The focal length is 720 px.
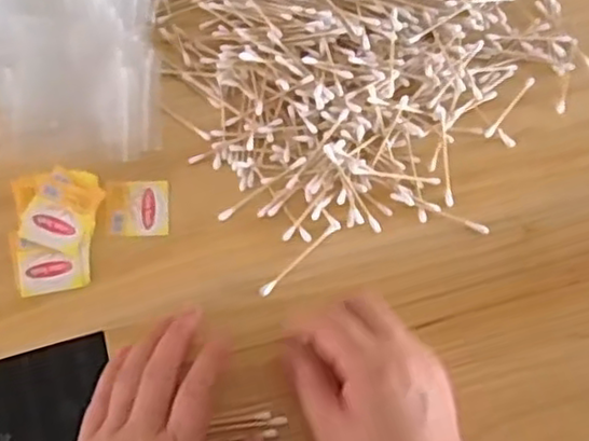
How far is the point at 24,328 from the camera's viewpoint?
0.457 meters

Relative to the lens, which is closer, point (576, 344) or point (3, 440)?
point (3, 440)

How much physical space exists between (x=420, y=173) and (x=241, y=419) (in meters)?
0.210

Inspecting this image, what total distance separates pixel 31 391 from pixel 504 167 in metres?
0.358

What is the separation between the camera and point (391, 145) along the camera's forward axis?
52.3 cm

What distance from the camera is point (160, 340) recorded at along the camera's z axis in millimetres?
441

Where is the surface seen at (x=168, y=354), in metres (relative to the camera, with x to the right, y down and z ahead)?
(-0.075, 0.077, 0.433)

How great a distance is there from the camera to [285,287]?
0.489 metres

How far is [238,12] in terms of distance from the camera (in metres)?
0.538

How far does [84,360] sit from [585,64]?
436 millimetres

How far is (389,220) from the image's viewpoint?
515 millimetres

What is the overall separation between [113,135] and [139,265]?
0.309 ft

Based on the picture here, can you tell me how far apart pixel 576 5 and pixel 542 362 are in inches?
11.70

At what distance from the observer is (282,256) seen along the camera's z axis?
49.7 centimetres

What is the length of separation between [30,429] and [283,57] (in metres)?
0.292

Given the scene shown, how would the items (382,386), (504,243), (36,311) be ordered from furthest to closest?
(504,243), (36,311), (382,386)

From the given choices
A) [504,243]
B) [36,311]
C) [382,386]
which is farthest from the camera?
[504,243]

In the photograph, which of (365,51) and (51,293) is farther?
(365,51)

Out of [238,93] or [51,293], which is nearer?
[51,293]

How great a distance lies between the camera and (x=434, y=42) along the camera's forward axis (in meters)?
0.543

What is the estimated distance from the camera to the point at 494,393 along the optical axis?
48.6cm

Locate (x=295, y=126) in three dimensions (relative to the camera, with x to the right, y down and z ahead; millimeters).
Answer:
(0, -68, 514)

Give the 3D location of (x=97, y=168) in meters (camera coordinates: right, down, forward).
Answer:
(-0.138, -0.036, 0.492)
